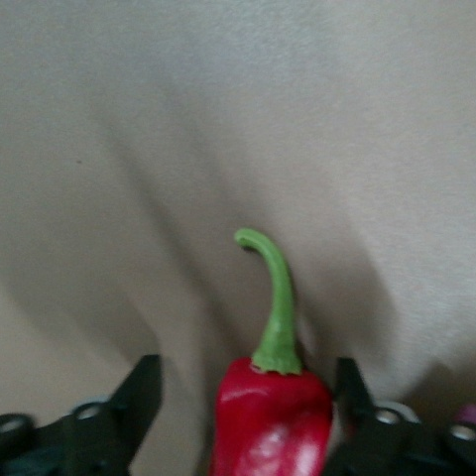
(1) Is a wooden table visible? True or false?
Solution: False
